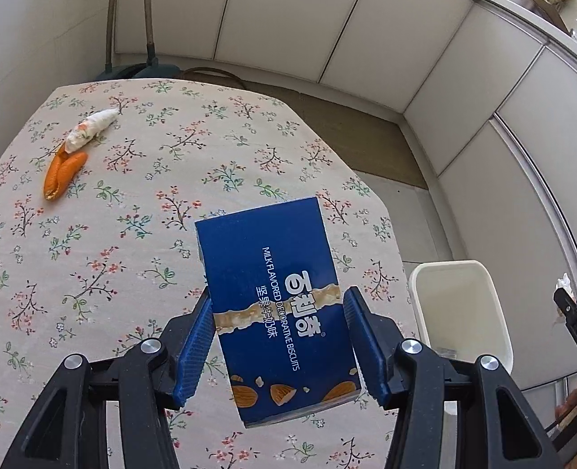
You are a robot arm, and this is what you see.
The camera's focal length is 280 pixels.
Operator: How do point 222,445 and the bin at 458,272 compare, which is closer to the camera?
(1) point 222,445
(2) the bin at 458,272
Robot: (1)
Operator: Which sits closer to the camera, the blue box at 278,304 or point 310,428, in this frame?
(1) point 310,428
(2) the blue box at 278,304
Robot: (2)
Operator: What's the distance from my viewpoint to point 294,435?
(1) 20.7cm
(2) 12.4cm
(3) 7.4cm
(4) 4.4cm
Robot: (1)
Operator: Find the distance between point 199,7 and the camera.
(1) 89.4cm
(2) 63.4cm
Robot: (2)
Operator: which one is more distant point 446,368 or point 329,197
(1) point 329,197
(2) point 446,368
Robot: (1)
